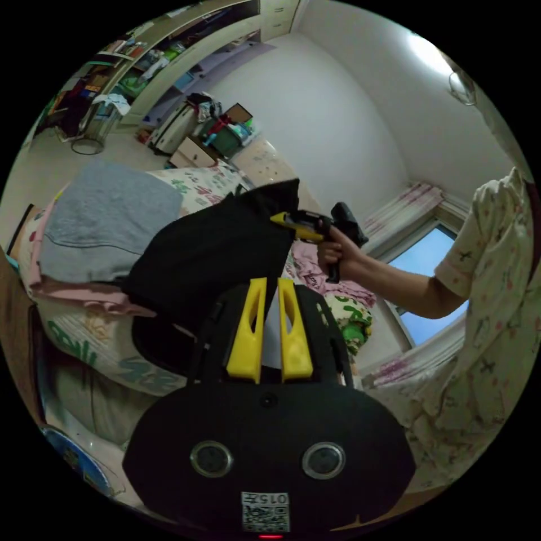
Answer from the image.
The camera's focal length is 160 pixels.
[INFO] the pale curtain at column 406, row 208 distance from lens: 168.4 cm
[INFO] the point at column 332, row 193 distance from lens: 212.0 cm
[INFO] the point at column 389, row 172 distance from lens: 179.3 cm
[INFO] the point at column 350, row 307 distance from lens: 106.4 cm
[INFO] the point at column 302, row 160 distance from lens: 185.4 cm
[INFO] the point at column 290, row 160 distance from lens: 186.1 cm
